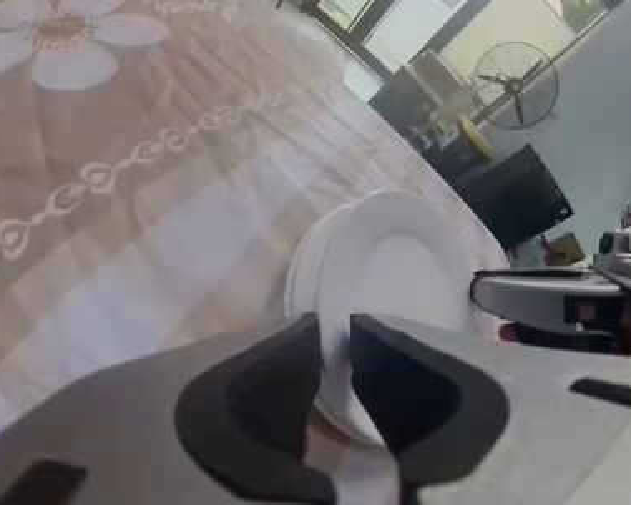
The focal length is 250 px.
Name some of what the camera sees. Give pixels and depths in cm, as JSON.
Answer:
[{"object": "plate", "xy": [396, 264], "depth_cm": 14.8}]

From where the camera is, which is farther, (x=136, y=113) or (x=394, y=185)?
(x=394, y=185)

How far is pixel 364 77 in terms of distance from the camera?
7.465ft

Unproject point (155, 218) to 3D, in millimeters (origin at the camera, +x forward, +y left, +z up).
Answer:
(114, 80, 14)

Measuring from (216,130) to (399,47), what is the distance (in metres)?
3.101

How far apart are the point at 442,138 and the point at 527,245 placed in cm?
124.7

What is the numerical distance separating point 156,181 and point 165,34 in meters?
0.163

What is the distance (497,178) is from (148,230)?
2378mm

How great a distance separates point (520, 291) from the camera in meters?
0.132

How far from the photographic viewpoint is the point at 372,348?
0.096 m

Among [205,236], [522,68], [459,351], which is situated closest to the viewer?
[459,351]

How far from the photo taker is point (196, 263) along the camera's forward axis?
0.388 ft

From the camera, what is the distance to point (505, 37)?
144.7cm

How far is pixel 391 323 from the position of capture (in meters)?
0.100

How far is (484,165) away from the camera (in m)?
1.795

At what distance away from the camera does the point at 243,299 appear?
12.5 cm

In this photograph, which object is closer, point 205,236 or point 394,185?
point 205,236

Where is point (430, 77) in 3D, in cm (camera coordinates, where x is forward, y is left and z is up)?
(178.3, -108.1, 159.1)
